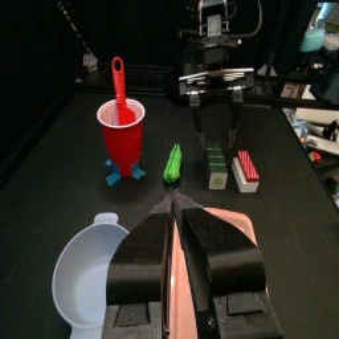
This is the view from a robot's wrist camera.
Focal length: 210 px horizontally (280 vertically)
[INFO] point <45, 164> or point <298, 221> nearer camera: point <298, 221>
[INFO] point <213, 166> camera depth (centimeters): 46
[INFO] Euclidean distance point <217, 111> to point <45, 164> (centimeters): 53
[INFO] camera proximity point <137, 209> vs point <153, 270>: point <153, 270>
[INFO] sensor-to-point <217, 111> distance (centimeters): 70
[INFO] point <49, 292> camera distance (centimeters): 34
